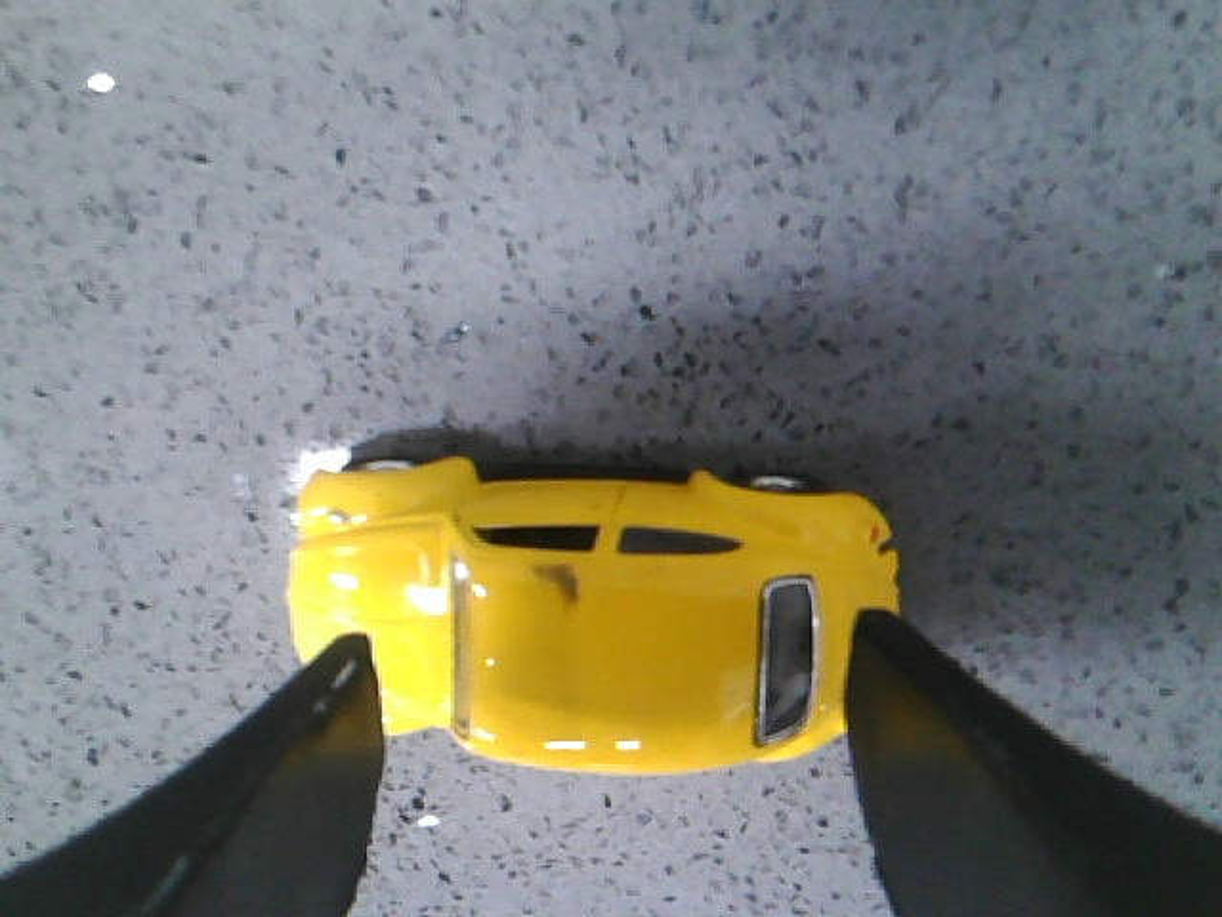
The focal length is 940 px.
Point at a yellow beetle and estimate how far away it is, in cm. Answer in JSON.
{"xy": [613, 625], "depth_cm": 13.7}
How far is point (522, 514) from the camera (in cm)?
15.1
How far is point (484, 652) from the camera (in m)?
0.142
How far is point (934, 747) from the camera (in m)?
0.089
